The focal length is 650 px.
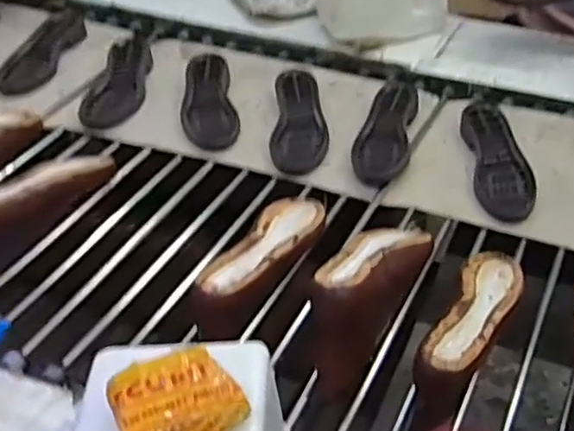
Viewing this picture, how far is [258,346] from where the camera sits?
57.6 cm

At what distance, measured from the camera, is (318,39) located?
1.356 metres

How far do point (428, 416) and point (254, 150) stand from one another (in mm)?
589

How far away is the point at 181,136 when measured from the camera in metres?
1.171

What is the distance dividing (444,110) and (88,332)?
702 millimetres

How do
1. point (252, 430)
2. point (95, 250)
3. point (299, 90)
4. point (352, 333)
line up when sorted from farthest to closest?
point (299, 90) > point (95, 250) > point (352, 333) > point (252, 430)

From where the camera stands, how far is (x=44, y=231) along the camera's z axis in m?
0.974

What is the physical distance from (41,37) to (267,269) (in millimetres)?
889

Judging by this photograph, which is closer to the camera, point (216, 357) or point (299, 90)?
point (216, 357)

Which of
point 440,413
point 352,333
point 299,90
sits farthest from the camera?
point 299,90

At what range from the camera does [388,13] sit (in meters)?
1.254

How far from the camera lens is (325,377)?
2.477ft

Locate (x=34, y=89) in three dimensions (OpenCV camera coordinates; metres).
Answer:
(-0.474, -0.236, 1.364)

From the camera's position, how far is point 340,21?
1306 millimetres

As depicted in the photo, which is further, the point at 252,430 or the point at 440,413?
the point at 440,413

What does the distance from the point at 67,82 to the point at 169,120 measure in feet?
0.992

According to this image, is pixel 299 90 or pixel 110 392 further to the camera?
pixel 299 90

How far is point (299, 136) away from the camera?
1.140m

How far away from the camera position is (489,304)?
75.0cm

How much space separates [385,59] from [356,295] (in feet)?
2.263

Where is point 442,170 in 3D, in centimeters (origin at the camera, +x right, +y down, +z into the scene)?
(26.2, -7.5, 107.4)

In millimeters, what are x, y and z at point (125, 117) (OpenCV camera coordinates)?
(-279, -171, 1238)

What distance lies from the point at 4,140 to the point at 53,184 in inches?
8.71
